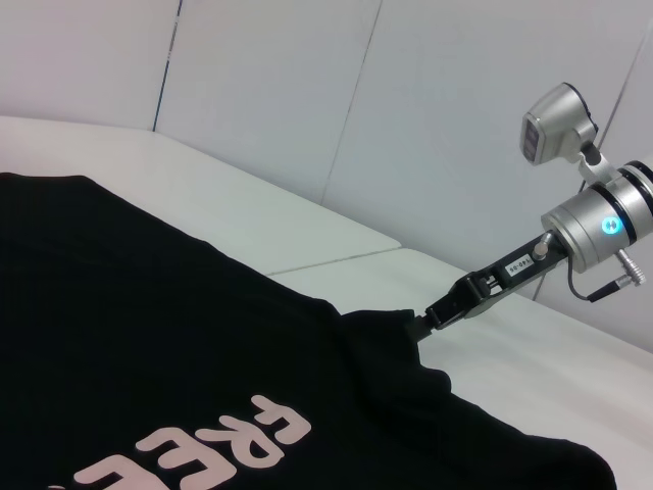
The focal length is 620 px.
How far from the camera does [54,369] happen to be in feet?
1.235

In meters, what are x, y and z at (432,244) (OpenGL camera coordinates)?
(0.165, 0.006, -0.912)

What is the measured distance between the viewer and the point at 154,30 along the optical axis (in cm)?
103.8

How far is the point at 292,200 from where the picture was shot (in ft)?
3.146

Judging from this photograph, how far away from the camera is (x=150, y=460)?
0.324 metres

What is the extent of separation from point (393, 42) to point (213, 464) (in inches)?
28.29

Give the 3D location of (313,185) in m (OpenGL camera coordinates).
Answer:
(-0.009, 0.102, -0.996)

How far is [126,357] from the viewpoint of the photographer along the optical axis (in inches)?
16.14

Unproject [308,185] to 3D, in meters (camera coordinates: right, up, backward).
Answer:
(-0.018, 0.102, -1.001)

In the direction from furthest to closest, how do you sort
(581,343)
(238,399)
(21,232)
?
(581,343)
(21,232)
(238,399)

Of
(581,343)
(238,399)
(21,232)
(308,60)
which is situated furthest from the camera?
(308,60)

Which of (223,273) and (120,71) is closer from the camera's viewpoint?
(223,273)

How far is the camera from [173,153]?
101.2cm

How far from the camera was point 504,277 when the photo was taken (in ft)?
1.651

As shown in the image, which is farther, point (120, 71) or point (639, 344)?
point (120, 71)

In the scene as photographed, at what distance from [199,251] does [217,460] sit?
314mm

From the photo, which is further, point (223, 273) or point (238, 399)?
point (223, 273)

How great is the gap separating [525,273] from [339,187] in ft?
1.661

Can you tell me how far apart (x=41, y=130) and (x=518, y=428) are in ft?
2.487

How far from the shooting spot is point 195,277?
1.848ft

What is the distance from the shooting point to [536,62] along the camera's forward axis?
813 millimetres

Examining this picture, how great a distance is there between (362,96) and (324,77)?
0.234 feet

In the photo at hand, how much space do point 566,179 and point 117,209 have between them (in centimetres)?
55.6
